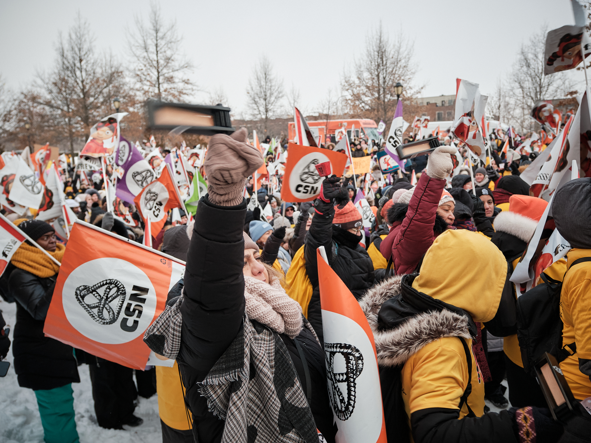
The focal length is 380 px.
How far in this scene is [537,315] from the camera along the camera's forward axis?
7.10ft

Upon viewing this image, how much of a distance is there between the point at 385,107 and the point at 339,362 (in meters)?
29.9

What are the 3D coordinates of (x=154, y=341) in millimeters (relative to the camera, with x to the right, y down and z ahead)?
(-515, 439, 1412)

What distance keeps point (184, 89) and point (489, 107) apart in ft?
94.0

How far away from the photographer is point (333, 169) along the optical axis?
4.06 m

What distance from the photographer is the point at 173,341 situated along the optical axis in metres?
1.30

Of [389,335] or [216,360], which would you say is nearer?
[216,360]

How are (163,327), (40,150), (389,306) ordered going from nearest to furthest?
(163,327) → (389,306) → (40,150)

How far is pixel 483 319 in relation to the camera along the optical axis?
5.28 ft

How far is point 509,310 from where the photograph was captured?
2194 millimetres

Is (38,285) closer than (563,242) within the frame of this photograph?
No

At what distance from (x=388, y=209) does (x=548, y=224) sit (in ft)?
3.88

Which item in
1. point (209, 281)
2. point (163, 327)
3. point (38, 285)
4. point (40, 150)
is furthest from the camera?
point (40, 150)

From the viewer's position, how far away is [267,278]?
6.10 ft

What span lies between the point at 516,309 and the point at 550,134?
1323 centimetres

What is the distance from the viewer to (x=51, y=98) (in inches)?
1152

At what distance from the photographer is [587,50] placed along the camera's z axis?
3.33m

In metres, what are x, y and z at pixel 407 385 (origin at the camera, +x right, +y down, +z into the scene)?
(0.45, 0.66, 1.52)

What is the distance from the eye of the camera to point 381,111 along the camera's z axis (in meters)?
29.4

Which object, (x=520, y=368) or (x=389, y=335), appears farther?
(x=520, y=368)

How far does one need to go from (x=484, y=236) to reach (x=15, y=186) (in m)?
7.62

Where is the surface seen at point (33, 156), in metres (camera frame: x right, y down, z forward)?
(-8.04, -1.99, 11.90)

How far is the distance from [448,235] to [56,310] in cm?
257
